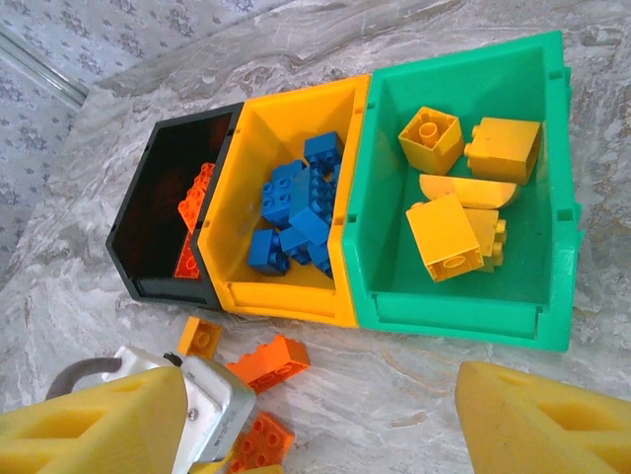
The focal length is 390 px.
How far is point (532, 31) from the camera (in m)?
0.329
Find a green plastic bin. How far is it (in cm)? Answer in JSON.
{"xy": [518, 305], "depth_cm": 20.7}
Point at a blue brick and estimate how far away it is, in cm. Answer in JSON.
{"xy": [266, 257], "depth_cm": 31.5}
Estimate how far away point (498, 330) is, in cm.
21.6
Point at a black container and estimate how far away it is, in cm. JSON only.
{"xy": [148, 234], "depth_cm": 38.1}
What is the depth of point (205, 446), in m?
0.190
